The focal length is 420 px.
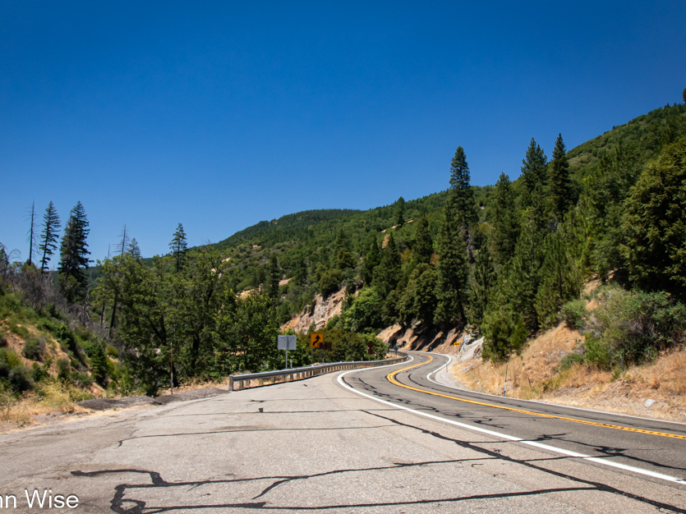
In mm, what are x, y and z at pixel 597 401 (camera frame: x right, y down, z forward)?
(8348, 4769, 14177)

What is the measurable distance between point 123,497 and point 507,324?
28.8 m

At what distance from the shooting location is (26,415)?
8665mm

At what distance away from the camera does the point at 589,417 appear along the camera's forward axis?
33.5 feet

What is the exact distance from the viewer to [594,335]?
58.0 feet

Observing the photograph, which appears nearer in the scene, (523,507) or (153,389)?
(523,507)

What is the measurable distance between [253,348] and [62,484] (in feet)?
109

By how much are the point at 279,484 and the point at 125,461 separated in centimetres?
233

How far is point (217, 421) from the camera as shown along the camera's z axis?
8.94 meters

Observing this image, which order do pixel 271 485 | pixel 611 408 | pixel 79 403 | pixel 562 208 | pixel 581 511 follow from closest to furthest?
pixel 581 511 < pixel 271 485 < pixel 79 403 < pixel 611 408 < pixel 562 208

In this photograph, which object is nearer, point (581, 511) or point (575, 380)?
point (581, 511)

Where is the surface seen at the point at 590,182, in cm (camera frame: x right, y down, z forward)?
(1738, -522, 3040)

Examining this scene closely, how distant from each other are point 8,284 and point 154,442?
35.4 meters

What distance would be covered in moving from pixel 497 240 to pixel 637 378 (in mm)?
63362

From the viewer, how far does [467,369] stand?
118 feet

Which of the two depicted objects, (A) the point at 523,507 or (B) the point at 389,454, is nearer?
(A) the point at 523,507

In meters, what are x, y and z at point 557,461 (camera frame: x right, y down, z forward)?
(2.69, 2.58, 5.42)

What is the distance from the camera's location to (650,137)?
43542 mm

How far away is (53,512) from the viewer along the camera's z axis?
3.64 m

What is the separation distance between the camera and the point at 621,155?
2980 cm

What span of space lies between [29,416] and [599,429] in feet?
37.5

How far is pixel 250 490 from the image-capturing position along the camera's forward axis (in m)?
4.25

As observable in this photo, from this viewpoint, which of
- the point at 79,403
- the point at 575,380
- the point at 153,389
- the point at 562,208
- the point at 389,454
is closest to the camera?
the point at 389,454
